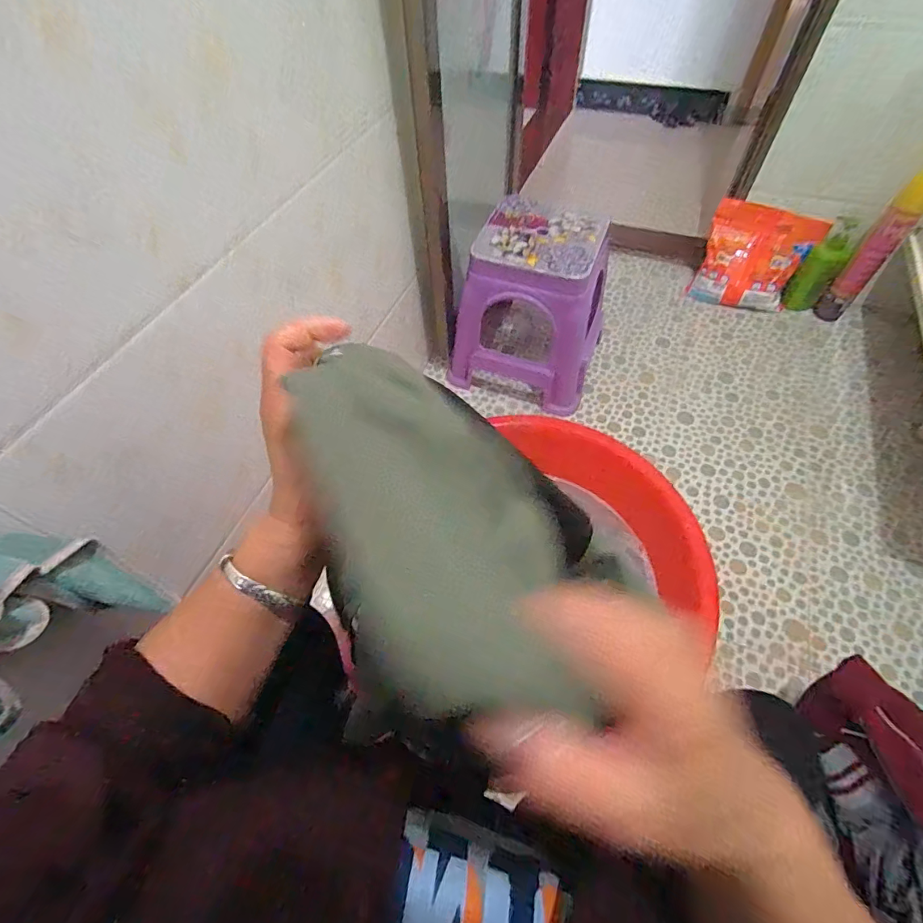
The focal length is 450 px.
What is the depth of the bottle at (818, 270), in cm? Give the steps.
Edges: (856, 221), (788, 311)
Real span ≈ 28.6 cm
Span in pixels = √((856 − 788)² + (311 − 221)²) = 113 px
Distance from the camera = focal length × real span / span in pixels = 450 × 28.6 / 113 = 113.9 cm
